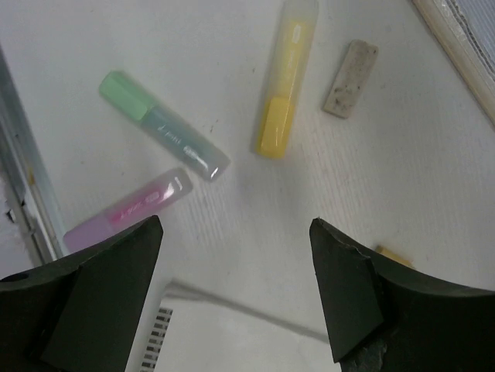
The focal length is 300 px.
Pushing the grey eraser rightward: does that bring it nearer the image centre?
no

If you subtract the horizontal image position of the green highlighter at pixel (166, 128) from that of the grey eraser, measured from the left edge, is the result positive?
yes

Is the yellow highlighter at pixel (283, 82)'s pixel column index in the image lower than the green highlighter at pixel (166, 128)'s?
no

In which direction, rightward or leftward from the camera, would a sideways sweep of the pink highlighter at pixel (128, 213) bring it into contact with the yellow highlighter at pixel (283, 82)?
rightward

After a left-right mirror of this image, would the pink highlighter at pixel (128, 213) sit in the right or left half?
right

